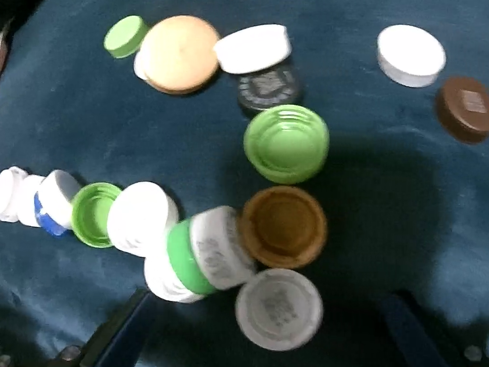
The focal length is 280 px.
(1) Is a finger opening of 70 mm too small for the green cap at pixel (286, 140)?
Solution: No.
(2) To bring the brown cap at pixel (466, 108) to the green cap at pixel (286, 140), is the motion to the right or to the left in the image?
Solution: Left.
